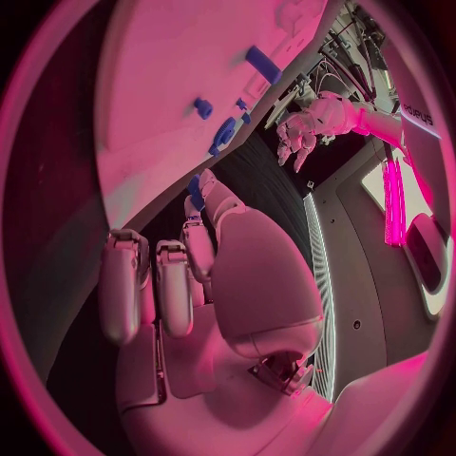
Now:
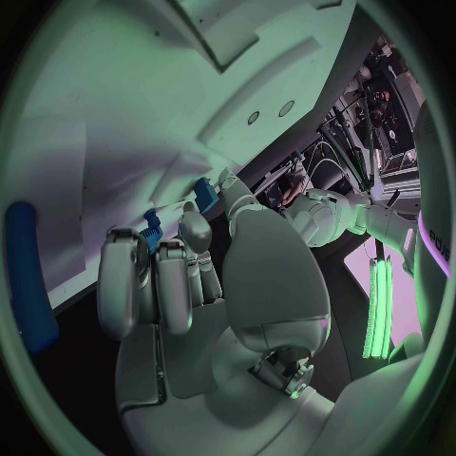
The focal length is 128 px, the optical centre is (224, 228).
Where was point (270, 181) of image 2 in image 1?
[279, 109]
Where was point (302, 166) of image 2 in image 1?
[310, 88]
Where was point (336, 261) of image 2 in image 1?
[355, 183]
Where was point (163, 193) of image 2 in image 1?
[250, 85]
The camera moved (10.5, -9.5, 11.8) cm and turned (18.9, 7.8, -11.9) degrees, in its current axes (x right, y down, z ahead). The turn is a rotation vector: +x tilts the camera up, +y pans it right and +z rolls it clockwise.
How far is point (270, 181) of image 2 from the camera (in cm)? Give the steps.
In image 1: (279, 109)
Lens distortion: too large to triangulate
Depth ≈ 145.0 cm
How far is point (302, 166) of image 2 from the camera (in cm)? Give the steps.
In image 1: (310, 88)
Lens distortion: too large to triangulate
Depth ≈ 128.3 cm
